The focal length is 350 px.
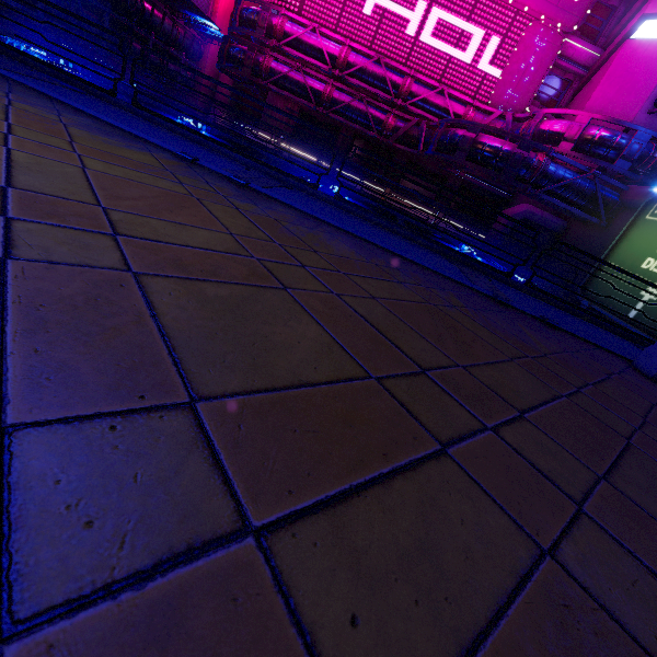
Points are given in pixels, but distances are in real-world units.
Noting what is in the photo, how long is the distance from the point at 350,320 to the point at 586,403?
1991mm

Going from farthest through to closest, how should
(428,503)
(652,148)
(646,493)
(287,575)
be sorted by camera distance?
(652,148) > (646,493) > (428,503) > (287,575)

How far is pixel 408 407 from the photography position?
1.60 m

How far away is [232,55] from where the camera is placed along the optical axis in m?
26.2

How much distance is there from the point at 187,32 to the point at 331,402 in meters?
44.5

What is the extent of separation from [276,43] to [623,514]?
32208 millimetres

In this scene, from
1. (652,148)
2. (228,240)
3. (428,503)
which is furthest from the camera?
(652,148)

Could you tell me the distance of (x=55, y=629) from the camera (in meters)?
0.57

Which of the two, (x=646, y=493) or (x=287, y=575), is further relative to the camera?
(x=646, y=493)

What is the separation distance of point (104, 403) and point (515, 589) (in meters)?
1.25

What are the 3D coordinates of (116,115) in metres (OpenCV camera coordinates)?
(-4.19, -4.20, 6.81)

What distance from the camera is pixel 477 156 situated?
1982cm

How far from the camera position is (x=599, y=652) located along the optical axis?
0.93 meters

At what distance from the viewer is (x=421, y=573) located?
0.92 meters

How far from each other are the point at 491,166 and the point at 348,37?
15.2 meters

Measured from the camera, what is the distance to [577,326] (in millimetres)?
7241

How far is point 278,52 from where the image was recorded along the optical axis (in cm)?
2682

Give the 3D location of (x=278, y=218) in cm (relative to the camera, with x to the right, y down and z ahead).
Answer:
(-58, -127, 402)

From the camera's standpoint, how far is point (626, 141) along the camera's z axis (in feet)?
60.0

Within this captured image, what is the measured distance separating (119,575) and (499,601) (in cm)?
93

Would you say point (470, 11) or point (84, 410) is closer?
point (84, 410)

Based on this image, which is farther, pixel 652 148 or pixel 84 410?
pixel 652 148

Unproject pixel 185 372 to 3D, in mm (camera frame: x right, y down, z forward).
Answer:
(-491, 151, 1197)
